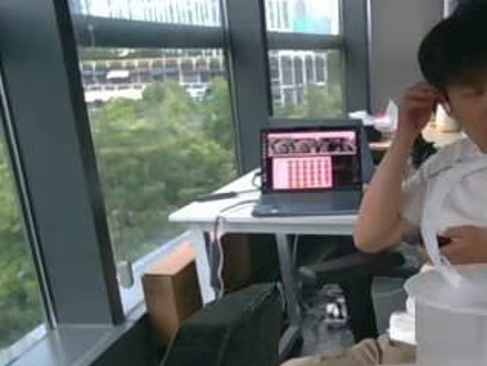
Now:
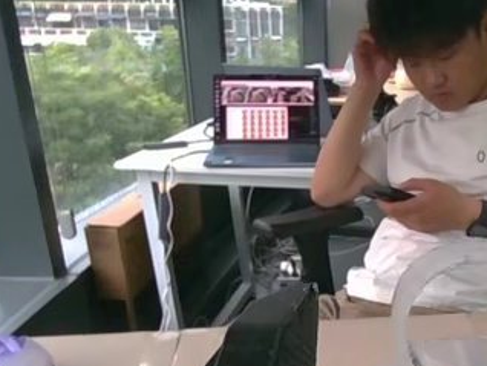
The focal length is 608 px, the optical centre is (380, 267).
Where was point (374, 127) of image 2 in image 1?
[413, 174]
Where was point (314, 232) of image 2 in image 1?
[358, 277]
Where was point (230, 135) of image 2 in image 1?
[276, 185]
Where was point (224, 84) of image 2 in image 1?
[270, 137]
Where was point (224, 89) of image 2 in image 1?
[270, 142]
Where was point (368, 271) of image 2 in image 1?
[409, 316]
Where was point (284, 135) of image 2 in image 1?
[327, 183]
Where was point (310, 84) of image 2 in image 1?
[352, 134]
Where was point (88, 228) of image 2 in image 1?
[144, 277]
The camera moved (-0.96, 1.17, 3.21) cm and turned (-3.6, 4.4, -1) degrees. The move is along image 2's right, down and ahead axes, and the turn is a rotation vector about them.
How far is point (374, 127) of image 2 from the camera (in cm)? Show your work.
In image 1: (413, 174)
Lens distortion: small
With the camera's turn undone = (413, 174) rotated by (3.6, -4.4, 1) degrees = (368, 135)
Parallax in y = 135 - 127 = 8 px, too small to triangulate
Depth: about 122.7 cm
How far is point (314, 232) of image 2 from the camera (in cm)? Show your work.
In image 1: (358, 277)
Lens distortion: small
With the camera's turn undone = (358, 277) rotated by (3.6, -4.4, 1) degrees = (311, 238)
Parallax in y = 238 - 232 = 6 px, too small to triangulate
Depth: about 120.3 cm
